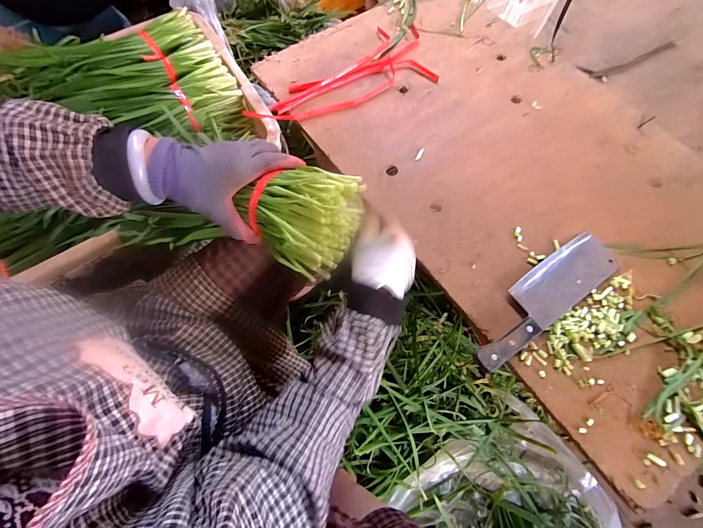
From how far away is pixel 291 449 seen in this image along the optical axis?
0.942ft

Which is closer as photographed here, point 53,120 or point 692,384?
point 53,120

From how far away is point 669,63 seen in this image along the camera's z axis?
110.4cm

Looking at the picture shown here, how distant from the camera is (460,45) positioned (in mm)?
648

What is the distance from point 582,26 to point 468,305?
4.536ft

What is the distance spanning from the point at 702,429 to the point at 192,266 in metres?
0.677

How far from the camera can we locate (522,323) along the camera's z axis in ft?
1.398

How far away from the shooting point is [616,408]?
40.5 cm

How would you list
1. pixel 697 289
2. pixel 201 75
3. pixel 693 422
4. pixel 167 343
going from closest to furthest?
pixel 167 343 < pixel 693 422 < pixel 697 289 < pixel 201 75

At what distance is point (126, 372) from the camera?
0.248 metres

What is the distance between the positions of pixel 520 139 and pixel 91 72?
0.804 meters

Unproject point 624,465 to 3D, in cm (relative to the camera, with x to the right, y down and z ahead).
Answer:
(33.3, 24.6, 38.6)

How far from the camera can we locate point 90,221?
547 millimetres

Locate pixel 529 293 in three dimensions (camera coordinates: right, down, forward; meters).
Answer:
(0.250, 0.041, 0.444)

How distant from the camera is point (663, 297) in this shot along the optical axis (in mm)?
451

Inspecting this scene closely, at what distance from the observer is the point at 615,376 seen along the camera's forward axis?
41.6 centimetres

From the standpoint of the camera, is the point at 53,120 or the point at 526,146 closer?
the point at 53,120

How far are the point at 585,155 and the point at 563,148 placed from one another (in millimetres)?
37

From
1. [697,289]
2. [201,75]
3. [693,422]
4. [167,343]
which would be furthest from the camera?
[201,75]

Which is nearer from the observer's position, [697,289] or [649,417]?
[649,417]

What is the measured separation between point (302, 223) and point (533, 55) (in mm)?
641

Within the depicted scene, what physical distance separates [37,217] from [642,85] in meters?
1.709

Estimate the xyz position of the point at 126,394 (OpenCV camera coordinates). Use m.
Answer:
(-0.169, 0.098, 0.237)
